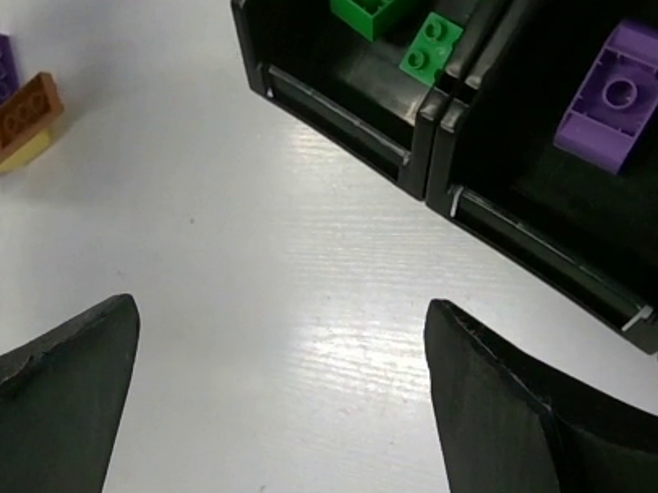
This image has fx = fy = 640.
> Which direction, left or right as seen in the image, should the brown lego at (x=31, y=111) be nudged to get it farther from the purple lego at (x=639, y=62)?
left
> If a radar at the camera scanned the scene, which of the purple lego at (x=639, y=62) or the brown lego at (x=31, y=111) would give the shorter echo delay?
the purple lego
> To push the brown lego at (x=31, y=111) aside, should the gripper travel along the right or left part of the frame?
left
